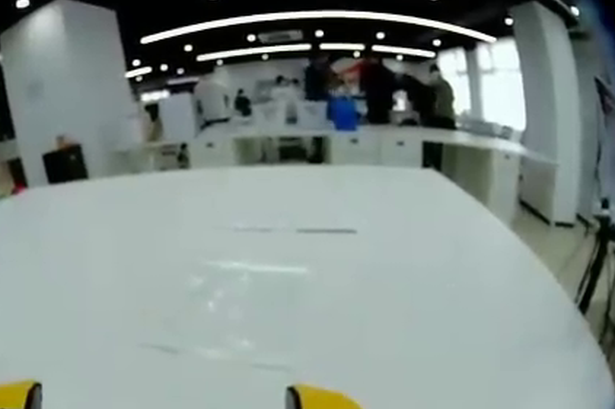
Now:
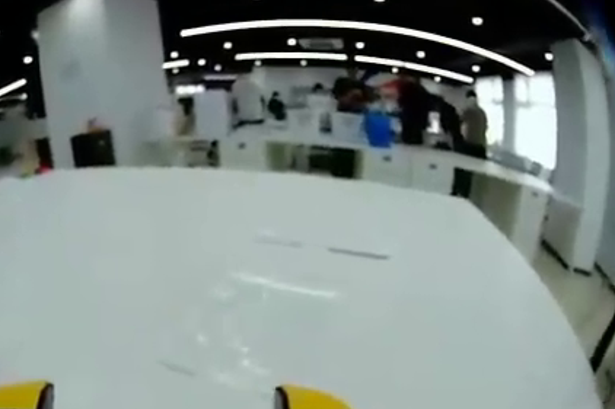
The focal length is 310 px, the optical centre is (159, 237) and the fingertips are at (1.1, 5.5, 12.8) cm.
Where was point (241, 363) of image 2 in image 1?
[225, 341]
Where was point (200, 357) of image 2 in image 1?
[186, 340]
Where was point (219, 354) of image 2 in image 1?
[202, 335]
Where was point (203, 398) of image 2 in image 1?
[192, 375]
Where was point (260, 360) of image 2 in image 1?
[243, 336]
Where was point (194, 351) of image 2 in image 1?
[180, 335]
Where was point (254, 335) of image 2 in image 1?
[236, 315]
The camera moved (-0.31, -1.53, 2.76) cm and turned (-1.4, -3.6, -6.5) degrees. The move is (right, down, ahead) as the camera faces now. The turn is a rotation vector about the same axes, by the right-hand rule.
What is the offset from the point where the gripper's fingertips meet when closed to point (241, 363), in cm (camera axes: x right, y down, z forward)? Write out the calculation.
In image 1: (225, 341)
Lens distortion: too large to triangulate
Depth ≈ 29.9 cm
Right of the camera ≈ 8.6 cm
Down from the camera ≈ 13.2 cm
Offset = (right, down, depth) - fingertips = (8.6, 13.2, 29.9) - (1.1, 5.5, 12.8) = (7.5, 7.7, 17.1) cm
Would closing now pinch that exact spot? no
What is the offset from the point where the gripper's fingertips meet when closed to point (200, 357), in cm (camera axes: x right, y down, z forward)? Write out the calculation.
In image 1: (186, 340)
Lens distortion: too large to triangulate
Depth ≈ 31.4 cm
Right of the camera ≈ 4.4 cm
Down from the camera ≈ 12.9 cm
Offset = (right, down, depth) - fingertips = (4.4, 12.9, 31.4) - (1.1, 5.5, 12.8) = (3.3, 7.4, 18.6) cm
Would closing now pinch that exact spot? no
